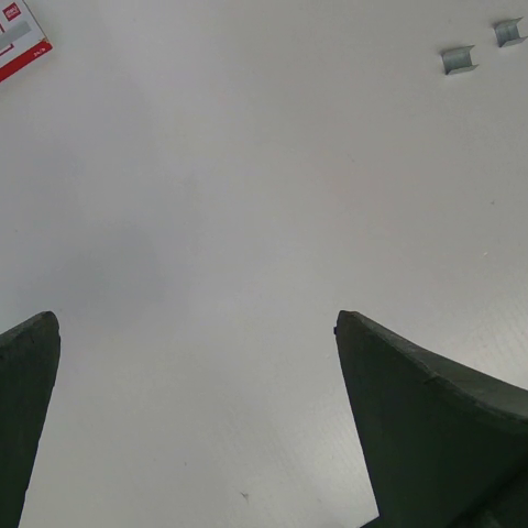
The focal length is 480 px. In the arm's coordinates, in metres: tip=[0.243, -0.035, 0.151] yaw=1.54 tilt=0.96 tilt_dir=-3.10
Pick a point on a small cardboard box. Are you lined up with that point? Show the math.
Small cardboard box: at (0, 43)
Where the gripper would land if lowered vertically: (223, 313)
Error right in the picture ~ -0.139 m
Error up in the picture ~ 0.173 m
Picture right, in the arm's axes = (cos(yaw), sin(yaw)) = (cos(1.54), sin(1.54)) = (0.031, 1.000)
Picture up, in the arm's axes = (-sin(yaw), cos(yaw)) = (-1.000, 0.031)
Move = error right * picture right + error up * picture up = -0.139 * (0.031, 1.000) + 0.173 * (-1.000, 0.031) = (-0.177, -0.134) m
Goal = tip + move = (0.243, -0.035) + (-0.177, -0.134) = (0.066, -0.169) m
Length of the move = sqrt((-0.177)**2 + (-0.134)**2) = 0.222 m
Lined up (within 0.02 m)? 0.222 >= 0.02, so no
